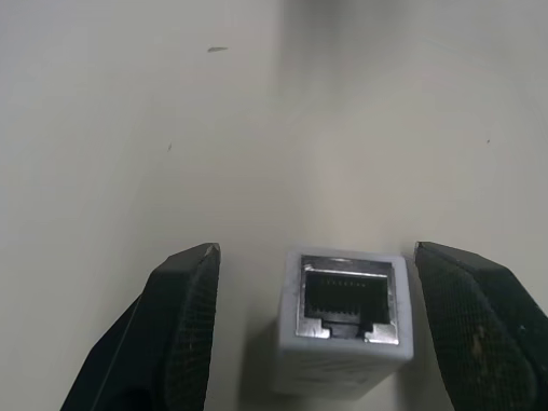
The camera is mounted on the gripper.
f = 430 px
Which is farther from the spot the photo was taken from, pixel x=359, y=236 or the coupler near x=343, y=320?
pixel x=359, y=236
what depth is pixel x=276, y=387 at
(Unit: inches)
3.4
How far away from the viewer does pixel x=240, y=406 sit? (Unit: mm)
86
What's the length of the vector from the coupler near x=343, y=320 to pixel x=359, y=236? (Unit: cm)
4.0
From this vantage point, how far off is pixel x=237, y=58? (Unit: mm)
147
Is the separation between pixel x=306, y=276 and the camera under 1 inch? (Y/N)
N
